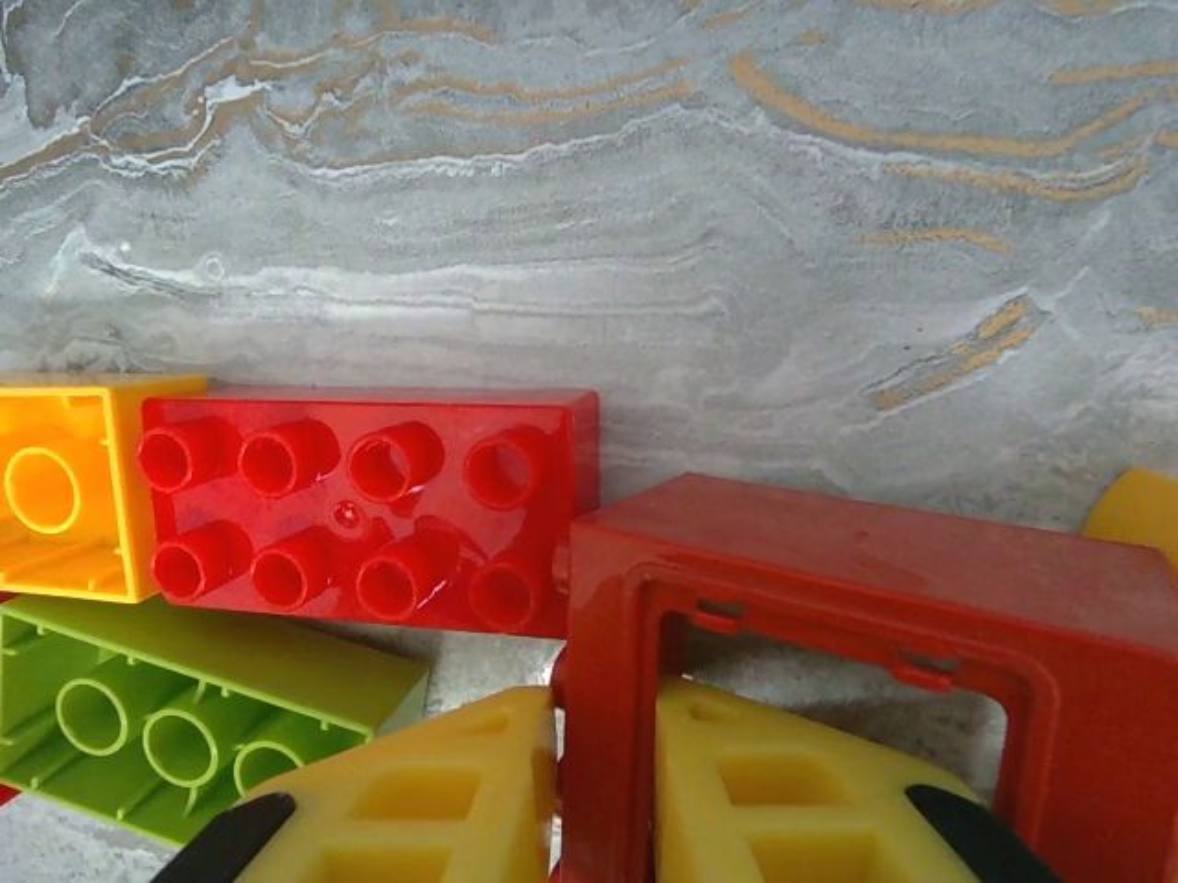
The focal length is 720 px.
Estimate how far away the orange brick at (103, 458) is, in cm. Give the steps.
Actual size ~ 3.1 cm
Edge pixels: (103, 383), (103, 598)
Size in pixels = 598 - 383 = 215 px
Distance = focal length * actual size / size in pixels = 720 * 3.1 / 215 = 10.4 cm
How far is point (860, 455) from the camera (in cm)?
10.2
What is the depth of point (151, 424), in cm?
10.1
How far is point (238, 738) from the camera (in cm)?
10.9
